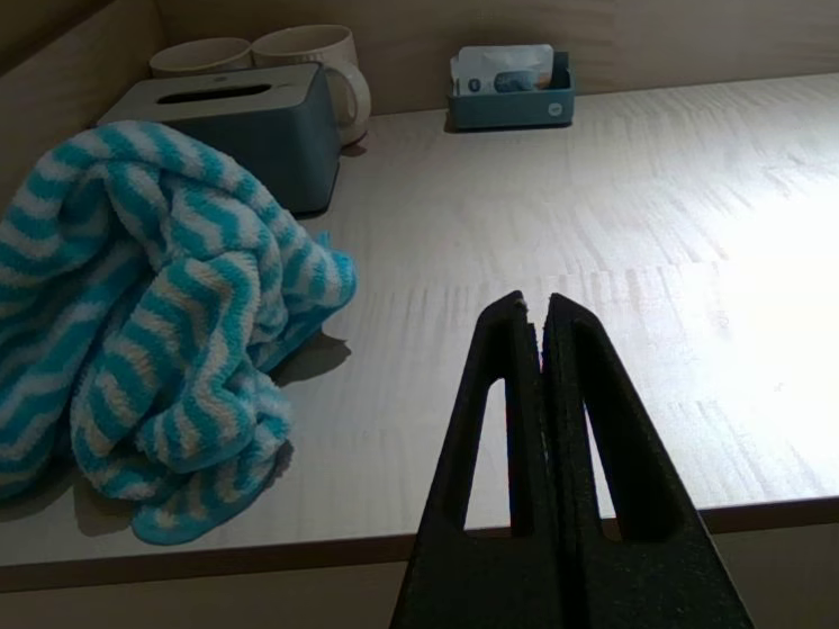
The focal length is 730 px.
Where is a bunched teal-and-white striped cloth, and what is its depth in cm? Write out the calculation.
Location: (132, 328)
Edge pixels: (85, 476), (211, 147)
Span in pixels = √((211 - 85)² + (476 - 147)²) = 352 px
Actual span ≈ 15.8 cm
Depth = focal length × actual span / span in pixels = 730 × 15.8 / 352 = 32.8 cm
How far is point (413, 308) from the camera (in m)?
0.46
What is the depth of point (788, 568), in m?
0.35
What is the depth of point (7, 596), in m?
0.34
